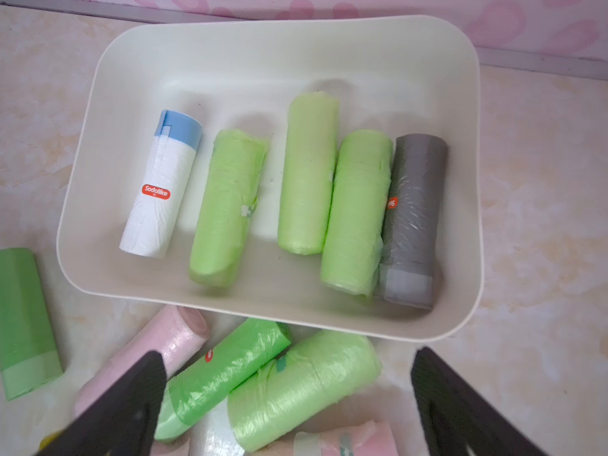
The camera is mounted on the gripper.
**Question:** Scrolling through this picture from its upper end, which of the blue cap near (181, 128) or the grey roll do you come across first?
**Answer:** the blue cap

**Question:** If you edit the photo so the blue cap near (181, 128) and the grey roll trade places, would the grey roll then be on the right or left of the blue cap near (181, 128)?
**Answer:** left

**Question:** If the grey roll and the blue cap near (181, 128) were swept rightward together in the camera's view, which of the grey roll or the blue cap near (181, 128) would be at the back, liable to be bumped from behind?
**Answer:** the blue cap

